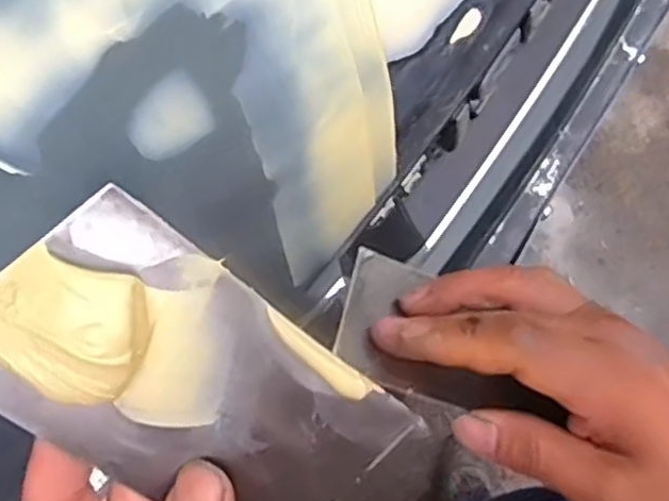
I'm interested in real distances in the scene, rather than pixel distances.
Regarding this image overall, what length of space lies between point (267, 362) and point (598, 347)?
13.5cm

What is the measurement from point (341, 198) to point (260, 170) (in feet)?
0.191

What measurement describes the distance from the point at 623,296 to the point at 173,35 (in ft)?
4.045

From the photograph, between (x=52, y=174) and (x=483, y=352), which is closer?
(x=483, y=352)

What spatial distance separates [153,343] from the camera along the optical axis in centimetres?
20.6

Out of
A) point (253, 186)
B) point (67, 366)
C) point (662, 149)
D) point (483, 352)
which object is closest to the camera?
point (67, 366)

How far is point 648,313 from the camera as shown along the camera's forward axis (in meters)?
1.372

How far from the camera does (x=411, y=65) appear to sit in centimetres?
39.2

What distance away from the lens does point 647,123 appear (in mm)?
1459

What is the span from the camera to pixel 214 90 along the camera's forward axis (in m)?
0.335

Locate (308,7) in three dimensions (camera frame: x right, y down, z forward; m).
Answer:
(-0.013, -0.121, 0.348)

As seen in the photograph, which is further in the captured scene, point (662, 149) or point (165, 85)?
point (662, 149)

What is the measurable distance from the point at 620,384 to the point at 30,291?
20.6cm

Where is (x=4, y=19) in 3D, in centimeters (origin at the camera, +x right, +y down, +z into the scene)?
(-14.7, -10.3, 30.7)

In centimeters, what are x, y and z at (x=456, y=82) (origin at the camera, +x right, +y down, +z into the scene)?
(7.3, -10.2, 42.8)

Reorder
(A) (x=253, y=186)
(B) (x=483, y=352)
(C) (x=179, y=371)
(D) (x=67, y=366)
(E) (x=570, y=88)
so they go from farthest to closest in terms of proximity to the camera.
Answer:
(E) (x=570, y=88)
(A) (x=253, y=186)
(B) (x=483, y=352)
(C) (x=179, y=371)
(D) (x=67, y=366)

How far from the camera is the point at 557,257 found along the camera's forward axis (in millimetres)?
1366

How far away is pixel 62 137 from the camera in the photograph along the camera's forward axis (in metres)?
0.314

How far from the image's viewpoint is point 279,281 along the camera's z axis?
1.249 ft

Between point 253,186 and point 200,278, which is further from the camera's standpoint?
point 253,186

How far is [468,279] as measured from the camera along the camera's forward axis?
318mm

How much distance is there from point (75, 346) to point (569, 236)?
4.272ft
